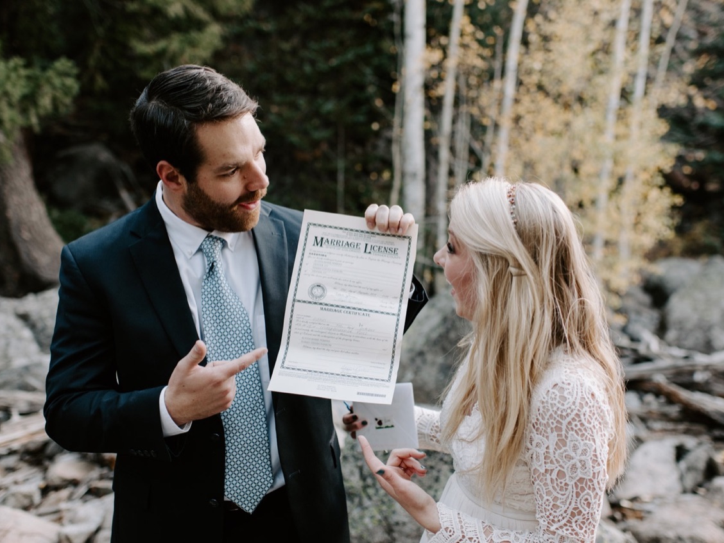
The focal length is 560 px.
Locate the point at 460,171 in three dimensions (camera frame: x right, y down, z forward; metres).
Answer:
(1.60, -1.62, 9.02)

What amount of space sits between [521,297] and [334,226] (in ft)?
2.20

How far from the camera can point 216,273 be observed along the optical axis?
1.99 metres

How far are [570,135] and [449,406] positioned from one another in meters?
7.58

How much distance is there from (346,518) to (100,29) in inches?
365

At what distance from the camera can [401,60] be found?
938 centimetres

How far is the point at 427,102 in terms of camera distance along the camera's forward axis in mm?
9851

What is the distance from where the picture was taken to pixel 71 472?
13.7 ft

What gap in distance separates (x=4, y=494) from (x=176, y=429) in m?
3.08

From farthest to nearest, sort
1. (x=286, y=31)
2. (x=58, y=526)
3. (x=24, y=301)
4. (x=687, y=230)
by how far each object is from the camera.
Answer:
(x=687, y=230), (x=286, y=31), (x=24, y=301), (x=58, y=526)

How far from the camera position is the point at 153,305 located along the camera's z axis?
190cm

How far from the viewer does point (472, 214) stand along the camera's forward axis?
1.79m

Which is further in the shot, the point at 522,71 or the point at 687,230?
the point at 687,230

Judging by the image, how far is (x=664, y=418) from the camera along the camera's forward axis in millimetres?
5981

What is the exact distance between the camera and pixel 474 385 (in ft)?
6.30

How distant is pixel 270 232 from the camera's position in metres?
2.16

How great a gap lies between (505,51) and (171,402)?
9.47m

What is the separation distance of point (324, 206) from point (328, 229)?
30.4 ft

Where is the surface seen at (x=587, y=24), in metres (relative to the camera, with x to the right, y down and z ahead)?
(3.46, -3.79, 8.50)

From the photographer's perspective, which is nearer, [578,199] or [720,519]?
[720,519]

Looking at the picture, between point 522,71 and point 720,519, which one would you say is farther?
point 522,71

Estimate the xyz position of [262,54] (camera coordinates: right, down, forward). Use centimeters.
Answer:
(-203, -445, 1142)

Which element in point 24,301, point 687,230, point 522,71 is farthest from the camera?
point 687,230
